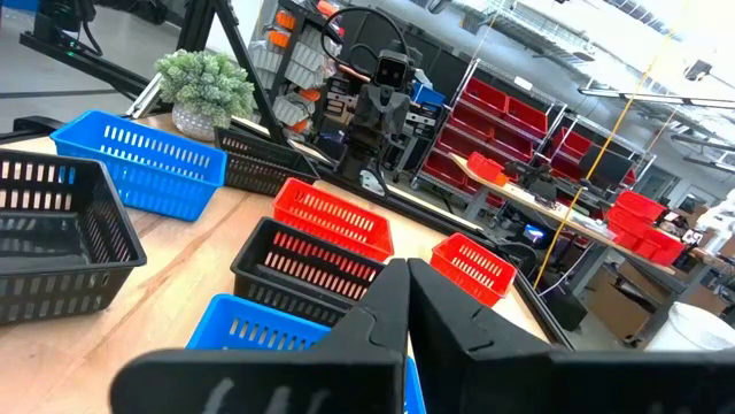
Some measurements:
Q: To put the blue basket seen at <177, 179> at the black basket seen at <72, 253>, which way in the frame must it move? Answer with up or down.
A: down
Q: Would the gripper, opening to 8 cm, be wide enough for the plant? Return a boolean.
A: False
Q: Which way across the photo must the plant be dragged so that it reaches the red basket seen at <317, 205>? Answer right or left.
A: right
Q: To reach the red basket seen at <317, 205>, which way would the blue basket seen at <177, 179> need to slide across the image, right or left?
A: right
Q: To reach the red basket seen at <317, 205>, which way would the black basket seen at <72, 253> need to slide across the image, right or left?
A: right
